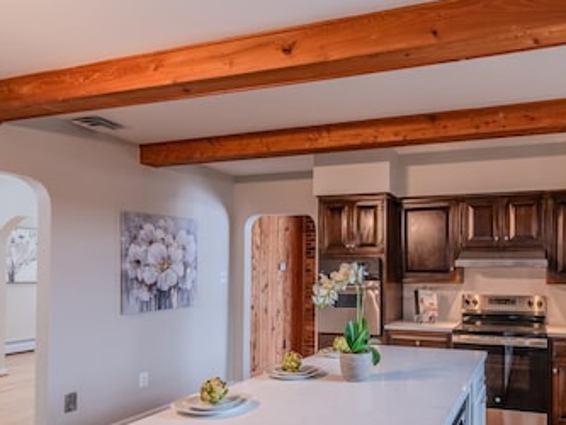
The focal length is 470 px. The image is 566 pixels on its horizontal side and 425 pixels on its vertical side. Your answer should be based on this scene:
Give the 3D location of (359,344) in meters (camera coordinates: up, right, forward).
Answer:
(-0.62, 0.36, 2.12)

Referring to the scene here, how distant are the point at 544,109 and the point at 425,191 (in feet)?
5.57

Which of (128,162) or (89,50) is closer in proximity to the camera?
(89,50)

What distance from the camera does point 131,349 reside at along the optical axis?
14.4 feet

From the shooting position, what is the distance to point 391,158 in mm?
4386

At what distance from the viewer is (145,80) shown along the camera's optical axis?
9.04ft

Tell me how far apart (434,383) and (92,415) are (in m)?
3.13

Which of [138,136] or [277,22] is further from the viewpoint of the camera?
[138,136]

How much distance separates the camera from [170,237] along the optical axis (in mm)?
4860

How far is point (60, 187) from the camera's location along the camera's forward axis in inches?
158

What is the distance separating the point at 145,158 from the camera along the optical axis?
468 cm

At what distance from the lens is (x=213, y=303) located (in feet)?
17.8

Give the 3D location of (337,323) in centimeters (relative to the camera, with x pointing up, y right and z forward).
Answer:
(-107, 54, 441)

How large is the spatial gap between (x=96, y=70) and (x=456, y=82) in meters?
2.04

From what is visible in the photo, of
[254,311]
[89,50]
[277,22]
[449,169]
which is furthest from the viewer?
[254,311]

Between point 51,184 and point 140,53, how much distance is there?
1639mm

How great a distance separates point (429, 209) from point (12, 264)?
20.8 ft

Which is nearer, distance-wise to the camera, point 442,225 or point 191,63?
point 191,63

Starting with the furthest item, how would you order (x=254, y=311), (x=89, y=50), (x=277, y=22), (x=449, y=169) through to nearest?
(x=254, y=311) > (x=449, y=169) > (x=89, y=50) > (x=277, y=22)

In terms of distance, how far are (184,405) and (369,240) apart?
9.48 ft

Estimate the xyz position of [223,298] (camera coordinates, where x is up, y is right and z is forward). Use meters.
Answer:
(-1.01, -0.64, 5.59)

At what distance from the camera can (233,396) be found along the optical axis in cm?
184

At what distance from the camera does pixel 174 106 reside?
355 cm
